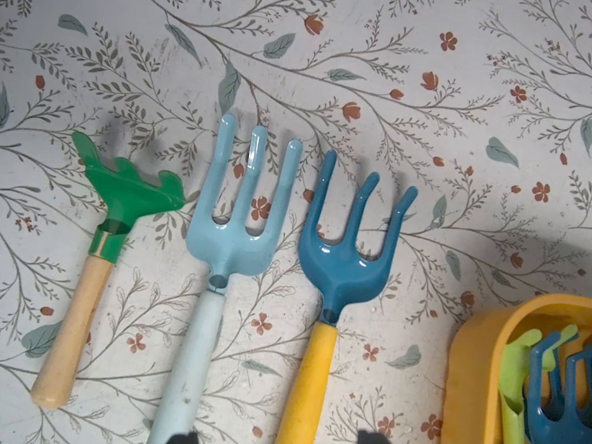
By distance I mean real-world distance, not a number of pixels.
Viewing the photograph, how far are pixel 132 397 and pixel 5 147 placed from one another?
0.18 m

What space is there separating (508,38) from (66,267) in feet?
1.30

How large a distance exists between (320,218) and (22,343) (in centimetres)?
21.9

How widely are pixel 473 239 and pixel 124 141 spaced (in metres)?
0.28

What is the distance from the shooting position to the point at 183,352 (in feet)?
0.75

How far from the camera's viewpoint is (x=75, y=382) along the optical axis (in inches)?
9.01

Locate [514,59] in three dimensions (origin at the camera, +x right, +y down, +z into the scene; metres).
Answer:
(0.186, -0.130, 0.338)

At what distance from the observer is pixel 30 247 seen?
9.39 inches

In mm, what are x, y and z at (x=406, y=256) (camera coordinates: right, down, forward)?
(83, 26, 288)

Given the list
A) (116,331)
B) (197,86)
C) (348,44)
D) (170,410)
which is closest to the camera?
(170,410)

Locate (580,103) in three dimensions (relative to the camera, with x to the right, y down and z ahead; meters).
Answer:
(0.244, -0.095, 0.342)

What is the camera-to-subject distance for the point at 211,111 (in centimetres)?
28.0

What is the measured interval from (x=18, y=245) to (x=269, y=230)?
17.1cm

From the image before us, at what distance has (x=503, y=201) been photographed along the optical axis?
31.2 cm

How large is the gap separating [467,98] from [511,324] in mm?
181

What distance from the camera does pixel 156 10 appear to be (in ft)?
0.94

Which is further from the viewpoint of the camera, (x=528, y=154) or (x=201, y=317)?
(x=528, y=154)

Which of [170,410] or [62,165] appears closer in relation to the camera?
[170,410]

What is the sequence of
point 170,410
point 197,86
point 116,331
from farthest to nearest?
point 197,86 > point 116,331 > point 170,410

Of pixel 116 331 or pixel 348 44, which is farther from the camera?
pixel 348 44

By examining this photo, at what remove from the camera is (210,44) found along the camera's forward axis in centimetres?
29.0

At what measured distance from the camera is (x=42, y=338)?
0.23 metres

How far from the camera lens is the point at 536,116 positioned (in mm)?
332
